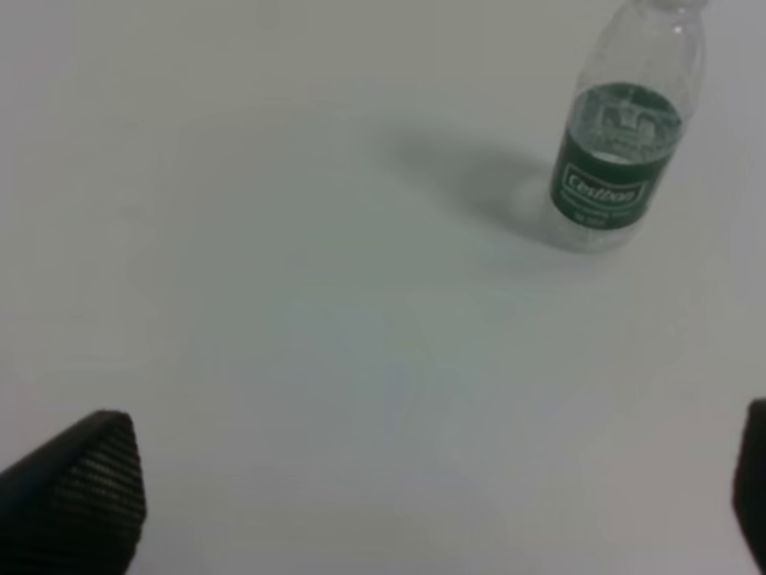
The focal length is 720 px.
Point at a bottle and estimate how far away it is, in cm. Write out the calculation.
Location: (639, 83)
Edges: (572, 106), (682, 136)
Apparent size = sqrt((682 - 572)^2 + (136 - 106)^2) = 114 px
True size: about 5.5 cm
Distance = focal length * true size / apparent size = 720 * 5.5 / 114 = 34.7 cm
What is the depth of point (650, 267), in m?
0.423
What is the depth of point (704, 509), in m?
0.336
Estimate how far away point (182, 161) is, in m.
0.468
